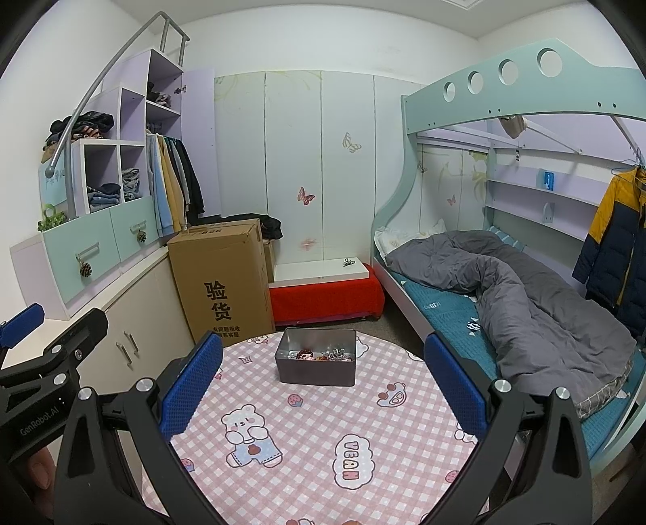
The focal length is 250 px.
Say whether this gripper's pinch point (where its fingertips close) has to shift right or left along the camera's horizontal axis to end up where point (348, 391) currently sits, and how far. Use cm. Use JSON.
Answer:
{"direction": "right", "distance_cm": 4.7}

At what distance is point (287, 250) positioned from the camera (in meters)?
1.88

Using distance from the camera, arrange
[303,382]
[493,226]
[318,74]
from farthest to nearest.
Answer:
[493,226]
[318,74]
[303,382]

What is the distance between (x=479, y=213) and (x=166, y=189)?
243.3 centimetres

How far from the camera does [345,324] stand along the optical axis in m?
1.78

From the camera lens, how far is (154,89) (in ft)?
3.86

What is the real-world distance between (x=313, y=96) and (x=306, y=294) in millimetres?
1396

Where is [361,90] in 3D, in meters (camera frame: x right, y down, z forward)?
(0.291, -1.271, 1.505)

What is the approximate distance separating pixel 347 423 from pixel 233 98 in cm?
191.4

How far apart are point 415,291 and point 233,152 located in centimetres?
150.1

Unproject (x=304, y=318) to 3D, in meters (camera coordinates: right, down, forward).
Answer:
(-0.125, 0.380, 1.680)

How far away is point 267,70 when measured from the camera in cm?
137.2

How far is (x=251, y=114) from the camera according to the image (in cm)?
148.4

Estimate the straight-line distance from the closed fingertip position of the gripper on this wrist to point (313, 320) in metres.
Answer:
1.62

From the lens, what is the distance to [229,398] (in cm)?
39.4

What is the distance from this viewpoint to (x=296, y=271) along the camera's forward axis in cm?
175.8

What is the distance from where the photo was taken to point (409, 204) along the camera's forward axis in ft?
6.07

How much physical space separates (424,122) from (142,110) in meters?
1.69

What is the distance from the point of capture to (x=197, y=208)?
1476mm

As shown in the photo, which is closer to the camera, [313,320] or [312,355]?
[312,355]

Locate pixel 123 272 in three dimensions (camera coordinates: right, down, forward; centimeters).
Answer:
(-86.2, 4.0, 82.7)

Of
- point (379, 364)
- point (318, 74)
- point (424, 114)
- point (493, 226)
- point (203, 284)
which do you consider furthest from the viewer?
point (493, 226)

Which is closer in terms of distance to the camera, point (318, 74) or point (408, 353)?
point (408, 353)

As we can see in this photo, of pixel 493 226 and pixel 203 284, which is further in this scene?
pixel 493 226

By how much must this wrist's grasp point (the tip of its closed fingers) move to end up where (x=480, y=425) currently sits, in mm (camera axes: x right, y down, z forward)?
(47, 13, -76)

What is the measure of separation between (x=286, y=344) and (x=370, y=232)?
1.54 meters

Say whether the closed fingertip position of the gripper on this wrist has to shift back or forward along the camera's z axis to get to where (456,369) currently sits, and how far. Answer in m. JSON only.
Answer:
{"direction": "back", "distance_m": 0.054}
